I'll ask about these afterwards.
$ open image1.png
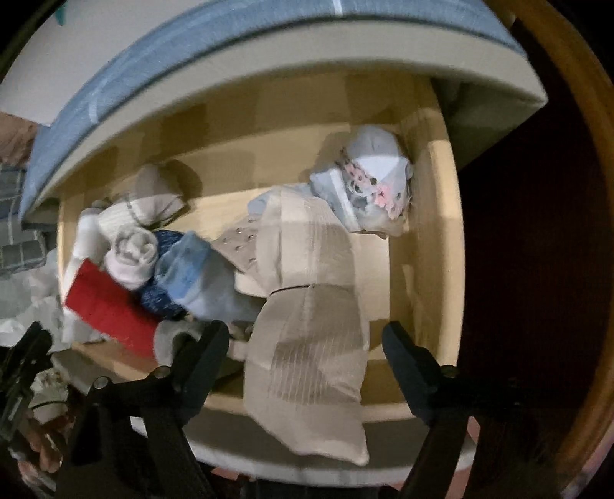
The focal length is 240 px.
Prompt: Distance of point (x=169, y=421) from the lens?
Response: around 4.9cm

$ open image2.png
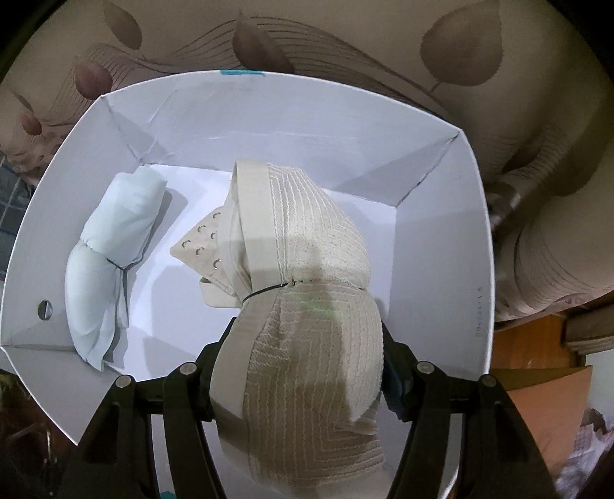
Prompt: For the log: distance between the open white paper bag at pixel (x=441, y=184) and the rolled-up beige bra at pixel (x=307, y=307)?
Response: around 11.9cm

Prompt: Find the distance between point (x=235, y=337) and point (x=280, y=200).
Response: around 5.8cm

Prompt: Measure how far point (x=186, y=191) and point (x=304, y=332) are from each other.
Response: around 18.5cm

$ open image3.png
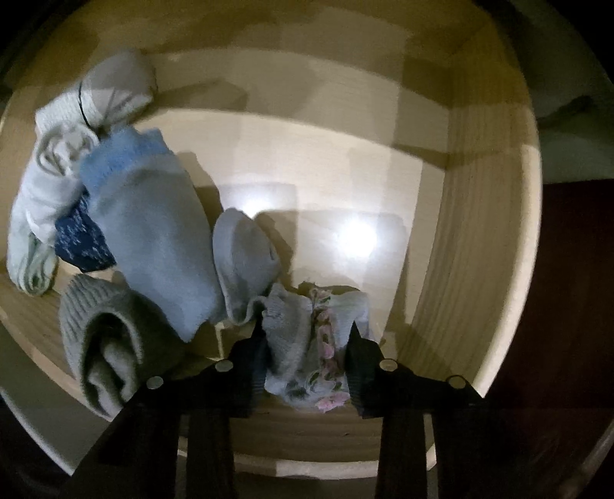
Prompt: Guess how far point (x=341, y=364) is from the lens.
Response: around 10.2cm

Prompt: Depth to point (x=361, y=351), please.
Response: around 9.2cm

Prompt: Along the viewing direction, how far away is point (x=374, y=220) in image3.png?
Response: around 12.9cm

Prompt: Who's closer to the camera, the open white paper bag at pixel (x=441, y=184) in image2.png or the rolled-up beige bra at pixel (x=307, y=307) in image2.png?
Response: the rolled-up beige bra

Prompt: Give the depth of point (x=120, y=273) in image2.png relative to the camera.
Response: around 15.3cm

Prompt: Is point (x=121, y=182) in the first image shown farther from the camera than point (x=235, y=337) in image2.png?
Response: yes

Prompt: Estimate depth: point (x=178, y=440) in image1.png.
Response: around 4.3cm

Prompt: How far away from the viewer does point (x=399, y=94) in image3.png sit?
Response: around 12.0cm

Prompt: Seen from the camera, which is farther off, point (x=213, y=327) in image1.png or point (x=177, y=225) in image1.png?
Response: point (x=177, y=225) in image1.png

